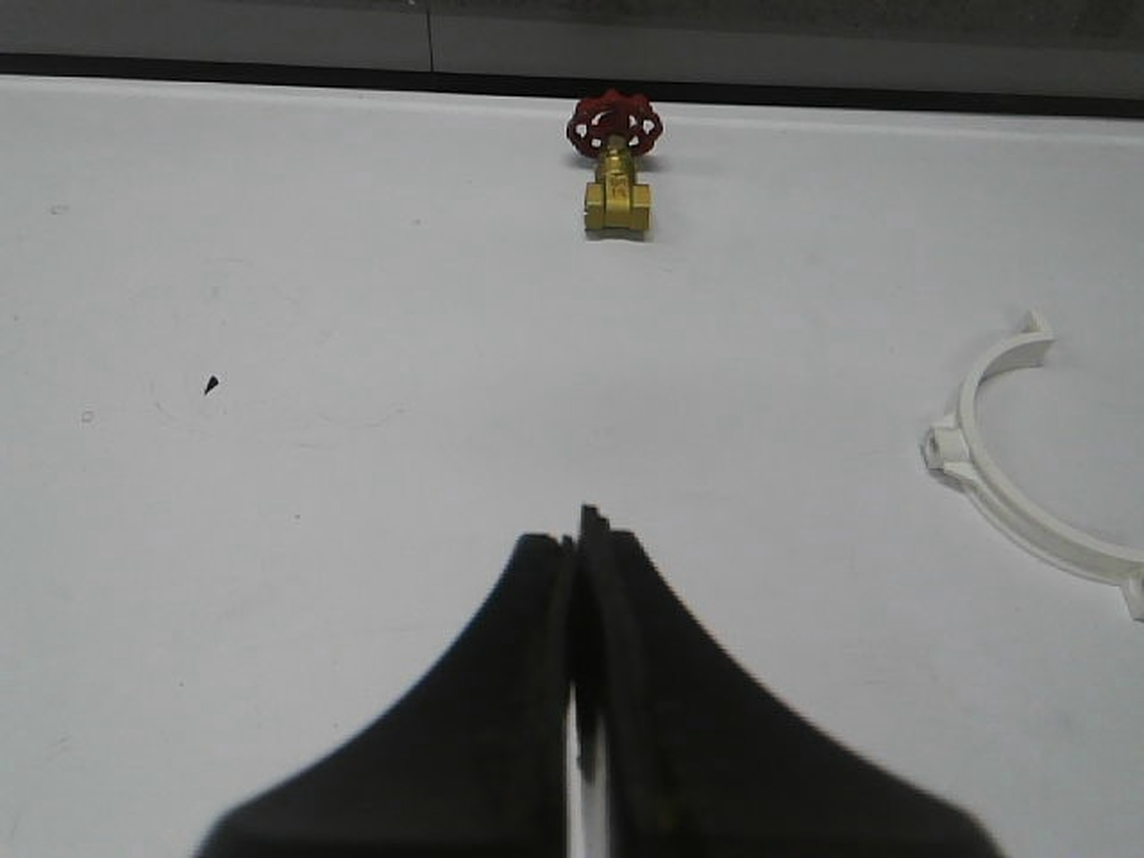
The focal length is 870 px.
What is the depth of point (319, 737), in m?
0.307
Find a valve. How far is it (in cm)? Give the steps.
Pixel: (614, 129)
Edge pixels: (611, 228), (616, 91)
Size in the image = √((616 − 611)² + (228 − 91)²) = 137 px
True size ≈ 7.4 cm
Distance from the camera = focal length × true size / size in the image = 870 × 7.4 / 137 = 47.0 cm
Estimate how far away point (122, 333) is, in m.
0.411
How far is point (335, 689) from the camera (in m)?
0.318
